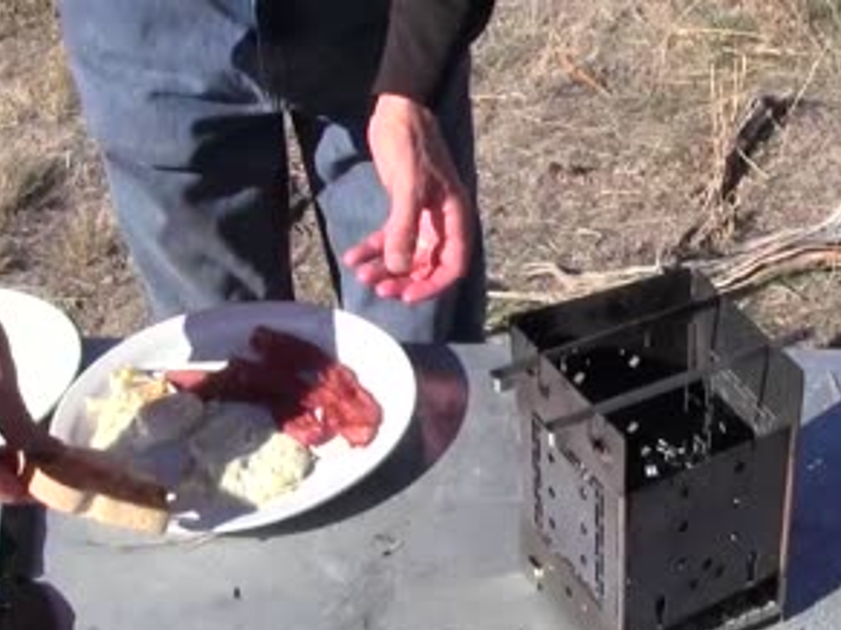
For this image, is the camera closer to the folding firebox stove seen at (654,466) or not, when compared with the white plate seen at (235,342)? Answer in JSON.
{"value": true}
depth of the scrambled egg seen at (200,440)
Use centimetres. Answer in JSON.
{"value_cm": 168.8}
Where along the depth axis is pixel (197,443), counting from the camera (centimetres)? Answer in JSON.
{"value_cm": 168.6}
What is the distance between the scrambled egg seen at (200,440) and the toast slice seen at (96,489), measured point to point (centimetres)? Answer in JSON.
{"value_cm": 11.7}
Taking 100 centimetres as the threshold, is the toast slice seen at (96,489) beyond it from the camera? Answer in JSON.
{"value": true}
